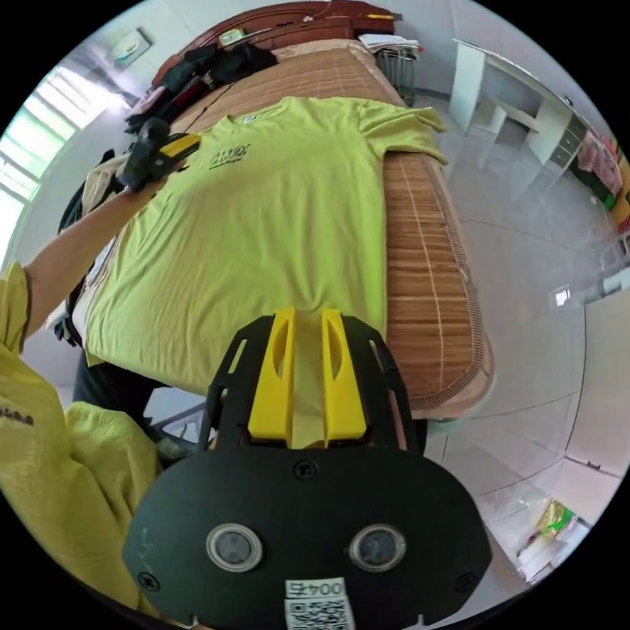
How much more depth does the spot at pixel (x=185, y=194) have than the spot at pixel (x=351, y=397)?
28 cm.
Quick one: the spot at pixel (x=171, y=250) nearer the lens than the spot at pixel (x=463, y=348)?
No.
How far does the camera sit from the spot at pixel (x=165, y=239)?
32 cm.
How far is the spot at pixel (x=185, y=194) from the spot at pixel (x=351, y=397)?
51 cm.
